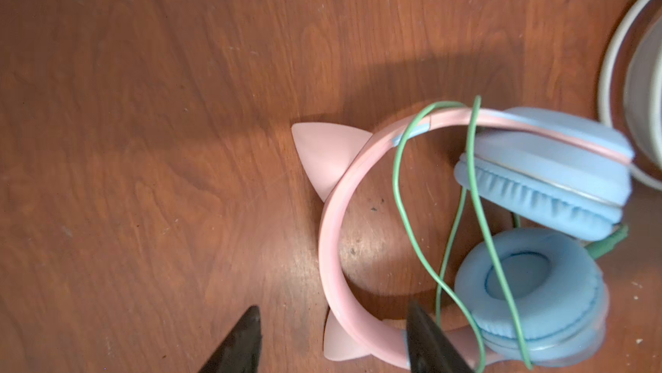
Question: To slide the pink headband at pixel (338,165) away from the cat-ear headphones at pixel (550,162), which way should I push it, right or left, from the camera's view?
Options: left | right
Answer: left

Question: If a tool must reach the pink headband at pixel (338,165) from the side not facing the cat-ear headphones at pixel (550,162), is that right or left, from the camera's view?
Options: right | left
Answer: left

